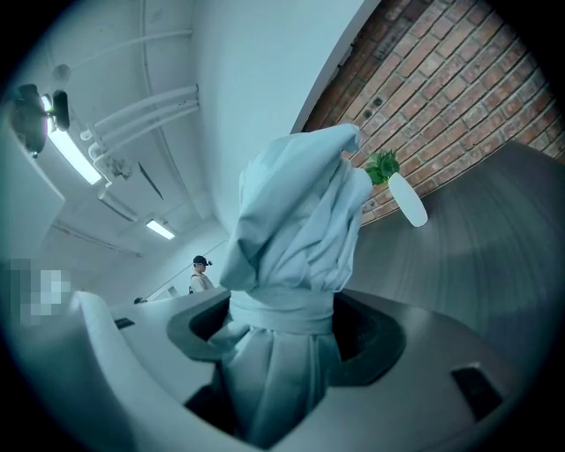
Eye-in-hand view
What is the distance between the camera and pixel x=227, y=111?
about 89.4 cm
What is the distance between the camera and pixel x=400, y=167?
about 47.1 cm
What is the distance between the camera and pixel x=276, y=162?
about 8.6 cm
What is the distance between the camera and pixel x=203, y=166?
about 232.3 cm
